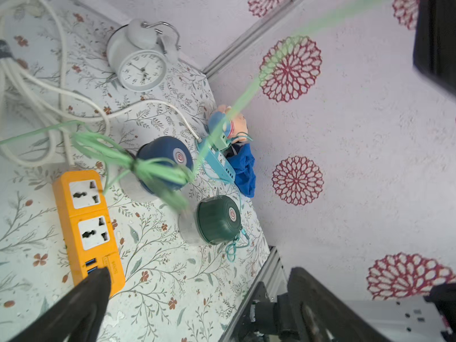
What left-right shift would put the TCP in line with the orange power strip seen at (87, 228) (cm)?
14.7cm to the left
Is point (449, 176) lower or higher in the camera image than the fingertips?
higher
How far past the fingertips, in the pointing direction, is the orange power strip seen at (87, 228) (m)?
0.122m
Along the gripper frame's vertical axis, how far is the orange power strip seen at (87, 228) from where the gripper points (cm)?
8.4cm down
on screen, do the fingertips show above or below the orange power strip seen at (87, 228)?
below
